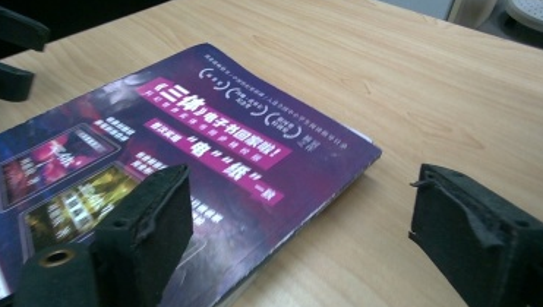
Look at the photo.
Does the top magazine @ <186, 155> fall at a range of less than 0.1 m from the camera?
no
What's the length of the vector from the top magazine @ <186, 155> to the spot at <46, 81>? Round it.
0.21 m
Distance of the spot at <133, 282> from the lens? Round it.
It's 0.07 m away.
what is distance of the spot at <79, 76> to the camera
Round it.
I'd say 0.31 m.
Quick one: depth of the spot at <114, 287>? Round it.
Depth: 0.07 m.
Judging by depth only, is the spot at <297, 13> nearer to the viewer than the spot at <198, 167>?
no
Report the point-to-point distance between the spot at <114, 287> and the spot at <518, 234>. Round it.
It's about 0.08 m.
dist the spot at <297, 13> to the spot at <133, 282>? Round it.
Just about 0.40 m.
